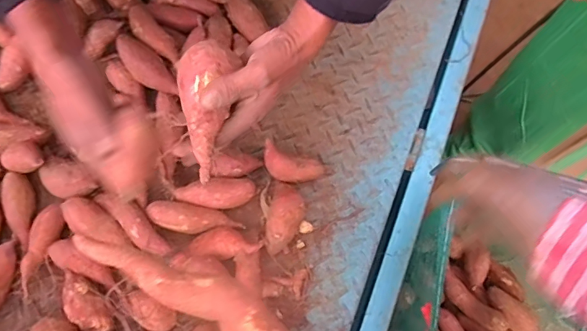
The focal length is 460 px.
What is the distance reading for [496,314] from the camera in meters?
0.82

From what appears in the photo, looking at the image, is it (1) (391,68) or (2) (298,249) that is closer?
(2) (298,249)

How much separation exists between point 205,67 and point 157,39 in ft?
0.91

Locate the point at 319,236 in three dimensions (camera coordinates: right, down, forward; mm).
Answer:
(38, 106, 682)

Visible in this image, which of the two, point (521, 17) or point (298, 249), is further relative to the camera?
point (521, 17)

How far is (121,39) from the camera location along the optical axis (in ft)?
2.27

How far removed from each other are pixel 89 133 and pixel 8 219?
0.26 meters

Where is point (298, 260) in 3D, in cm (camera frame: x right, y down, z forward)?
(0.7, 13.8, 66.5)

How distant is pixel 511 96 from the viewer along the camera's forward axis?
1.04 metres

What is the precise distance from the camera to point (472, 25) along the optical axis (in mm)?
841

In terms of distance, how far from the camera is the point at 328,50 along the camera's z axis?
2.574 ft

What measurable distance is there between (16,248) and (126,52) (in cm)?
31.7

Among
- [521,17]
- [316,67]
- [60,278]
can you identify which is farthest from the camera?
[521,17]

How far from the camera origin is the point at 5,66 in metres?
0.70

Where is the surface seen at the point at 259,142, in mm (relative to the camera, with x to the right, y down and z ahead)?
(-55, -37, 728)

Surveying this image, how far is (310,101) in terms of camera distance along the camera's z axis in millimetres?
751

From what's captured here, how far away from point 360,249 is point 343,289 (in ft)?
0.21

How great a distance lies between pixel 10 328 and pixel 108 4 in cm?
51.8

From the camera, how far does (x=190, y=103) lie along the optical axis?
1.514ft

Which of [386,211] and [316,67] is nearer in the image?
[386,211]

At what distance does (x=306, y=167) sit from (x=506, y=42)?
1440 millimetres

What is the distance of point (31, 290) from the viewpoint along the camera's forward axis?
0.62m

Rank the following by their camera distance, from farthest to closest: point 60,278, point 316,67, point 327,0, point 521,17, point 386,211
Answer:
point 521,17 > point 316,67 > point 386,211 > point 60,278 > point 327,0
